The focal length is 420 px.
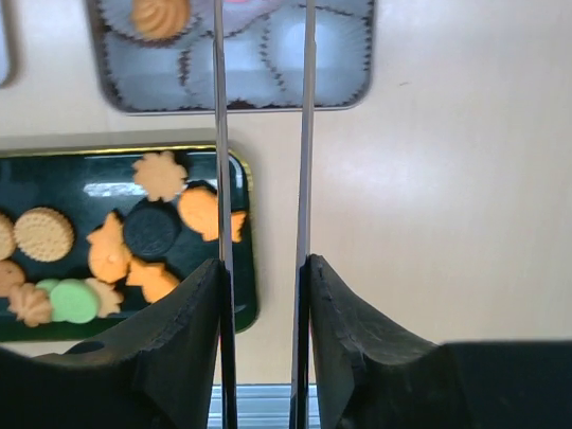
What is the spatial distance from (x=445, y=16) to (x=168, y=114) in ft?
0.73

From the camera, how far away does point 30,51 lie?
0.31m

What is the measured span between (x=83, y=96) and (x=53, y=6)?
0.213 feet

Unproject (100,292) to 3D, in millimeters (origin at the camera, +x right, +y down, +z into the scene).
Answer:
(-167, 70, 373)

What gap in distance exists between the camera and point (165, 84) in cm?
30.1

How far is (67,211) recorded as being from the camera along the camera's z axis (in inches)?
14.07

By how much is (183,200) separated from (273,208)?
78 mm

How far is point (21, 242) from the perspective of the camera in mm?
356

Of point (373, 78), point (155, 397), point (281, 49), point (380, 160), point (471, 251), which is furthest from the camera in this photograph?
point (471, 251)

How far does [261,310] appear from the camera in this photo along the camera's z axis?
41.1cm

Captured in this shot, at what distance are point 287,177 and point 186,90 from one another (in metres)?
0.11

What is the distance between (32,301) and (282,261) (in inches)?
9.01

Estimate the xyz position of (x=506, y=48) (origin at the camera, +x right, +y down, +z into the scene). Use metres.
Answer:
(0.171, -0.129, 0.324)

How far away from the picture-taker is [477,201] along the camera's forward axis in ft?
1.23

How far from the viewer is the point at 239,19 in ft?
0.94

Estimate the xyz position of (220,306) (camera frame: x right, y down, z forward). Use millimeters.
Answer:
(-20, 28, 126)

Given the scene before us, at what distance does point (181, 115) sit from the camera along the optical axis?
334 mm

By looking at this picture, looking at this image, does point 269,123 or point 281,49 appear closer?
point 281,49

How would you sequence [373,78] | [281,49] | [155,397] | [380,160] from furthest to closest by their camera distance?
[380,160], [373,78], [281,49], [155,397]

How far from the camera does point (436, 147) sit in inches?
13.90

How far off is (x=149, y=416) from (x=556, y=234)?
430mm

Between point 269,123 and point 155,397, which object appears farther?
point 269,123

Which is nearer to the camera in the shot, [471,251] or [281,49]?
[281,49]
